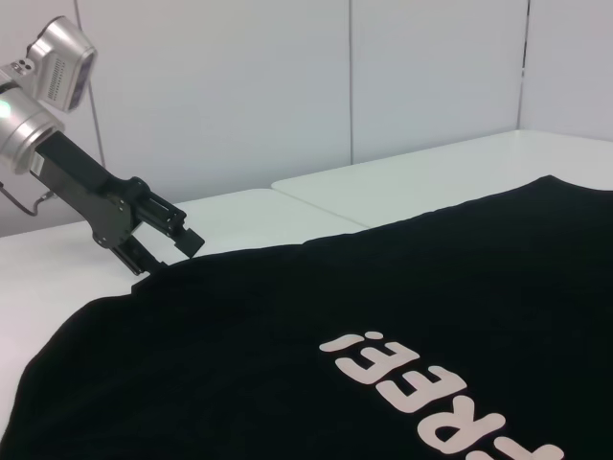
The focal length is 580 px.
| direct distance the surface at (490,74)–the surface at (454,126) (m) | 0.12 |
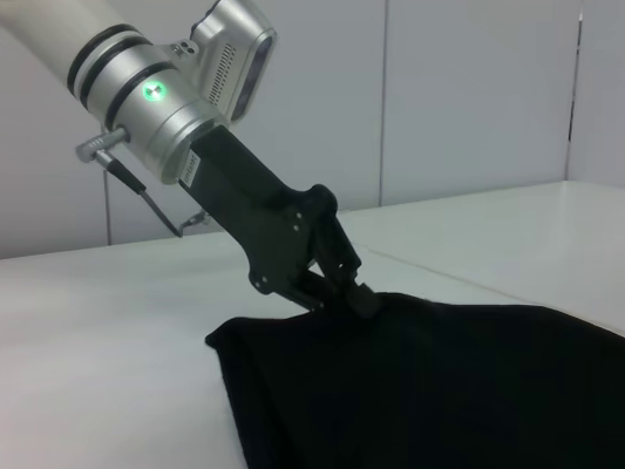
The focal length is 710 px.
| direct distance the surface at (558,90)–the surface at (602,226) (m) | 0.39 |
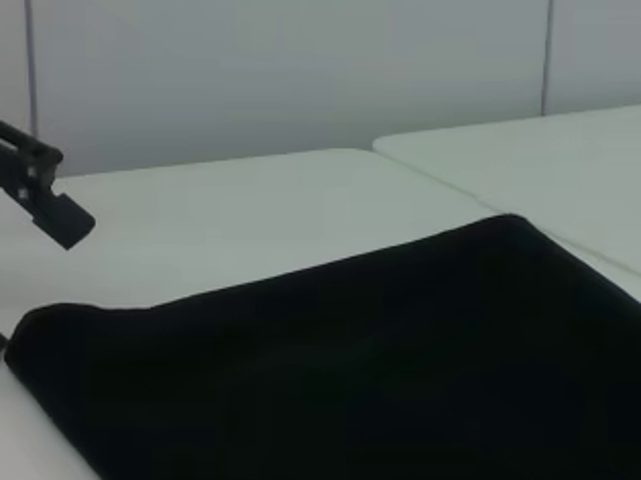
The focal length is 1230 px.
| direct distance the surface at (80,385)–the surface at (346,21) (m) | 0.48 |
